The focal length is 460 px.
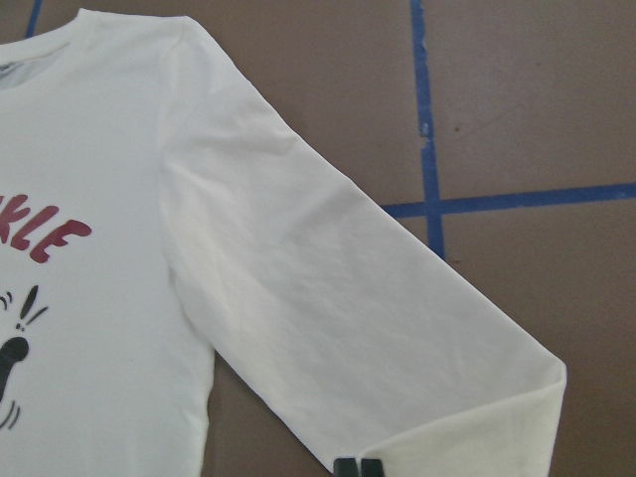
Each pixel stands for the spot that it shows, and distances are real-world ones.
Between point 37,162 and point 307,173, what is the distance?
259 millimetres

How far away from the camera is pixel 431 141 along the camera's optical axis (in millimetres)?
324

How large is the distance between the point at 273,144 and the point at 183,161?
0.255 ft

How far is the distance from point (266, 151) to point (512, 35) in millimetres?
201

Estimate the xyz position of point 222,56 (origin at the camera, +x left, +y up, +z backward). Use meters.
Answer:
(0.085, 0.158, -0.402)

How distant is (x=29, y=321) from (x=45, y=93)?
22.6 cm

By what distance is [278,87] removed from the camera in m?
0.38

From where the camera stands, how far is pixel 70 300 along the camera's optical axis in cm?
35.3

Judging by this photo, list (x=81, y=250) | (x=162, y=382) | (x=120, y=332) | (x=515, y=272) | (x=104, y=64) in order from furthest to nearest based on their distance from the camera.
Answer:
(x=104, y=64) → (x=81, y=250) → (x=120, y=332) → (x=162, y=382) → (x=515, y=272)

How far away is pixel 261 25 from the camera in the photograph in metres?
0.40

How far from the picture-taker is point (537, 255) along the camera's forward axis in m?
0.28

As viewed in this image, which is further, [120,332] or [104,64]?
[104,64]

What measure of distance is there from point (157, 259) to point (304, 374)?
0.14 meters

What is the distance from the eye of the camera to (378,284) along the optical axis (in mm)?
300

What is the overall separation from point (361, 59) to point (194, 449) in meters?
0.31

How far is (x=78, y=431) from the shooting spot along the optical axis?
31.5 centimetres

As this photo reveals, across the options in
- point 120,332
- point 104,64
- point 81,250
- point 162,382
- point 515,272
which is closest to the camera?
point 515,272

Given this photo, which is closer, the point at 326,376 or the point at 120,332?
the point at 326,376

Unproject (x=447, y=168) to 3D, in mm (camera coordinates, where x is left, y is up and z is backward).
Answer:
(-88, 47, -315)

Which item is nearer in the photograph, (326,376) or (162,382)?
(326,376)

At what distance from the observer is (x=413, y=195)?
31.5 cm

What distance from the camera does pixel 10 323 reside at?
36.0 cm

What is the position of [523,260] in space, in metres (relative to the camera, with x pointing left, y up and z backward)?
(-0.125, -0.015, -0.282)
